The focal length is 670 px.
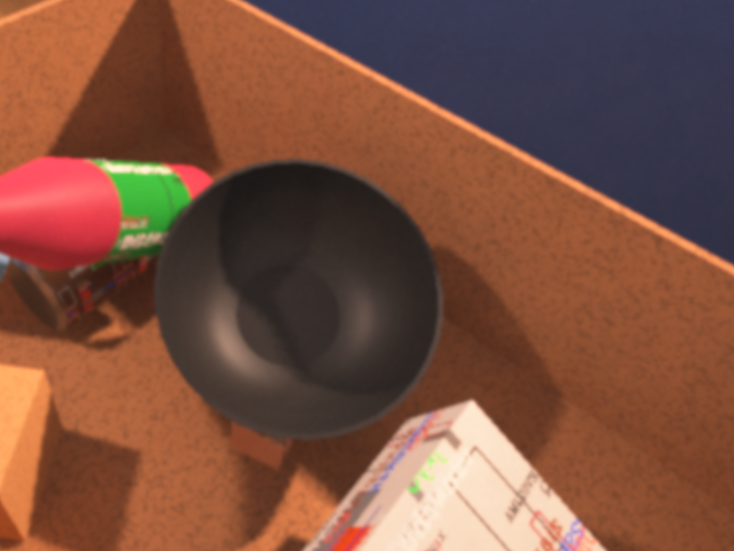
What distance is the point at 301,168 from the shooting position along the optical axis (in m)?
0.433

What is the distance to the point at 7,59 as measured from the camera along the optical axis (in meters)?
0.429

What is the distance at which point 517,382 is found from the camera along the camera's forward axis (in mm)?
521

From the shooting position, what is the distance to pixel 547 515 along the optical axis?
1.160ft

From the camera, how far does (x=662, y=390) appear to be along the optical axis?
464 mm

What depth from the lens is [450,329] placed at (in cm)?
54.0

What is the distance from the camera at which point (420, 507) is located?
0.318 meters

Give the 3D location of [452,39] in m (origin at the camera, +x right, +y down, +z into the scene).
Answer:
(0.086, -0.241, 0.692)

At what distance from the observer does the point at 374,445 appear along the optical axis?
0.464 metres

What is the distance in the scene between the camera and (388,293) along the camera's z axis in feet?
1.506

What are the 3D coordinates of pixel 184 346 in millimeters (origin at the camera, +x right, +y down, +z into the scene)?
(-112, 43, 399)
